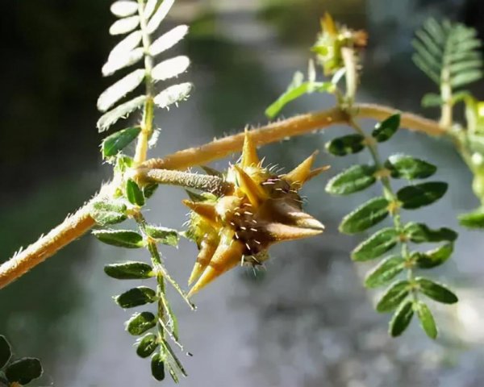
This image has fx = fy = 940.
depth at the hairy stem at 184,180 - 0.071 m
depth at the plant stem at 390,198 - 0.098 m
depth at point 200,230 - 0.072 m
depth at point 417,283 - 0.095 m
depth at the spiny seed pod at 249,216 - 0.068 m
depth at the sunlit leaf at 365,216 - 0.096 m
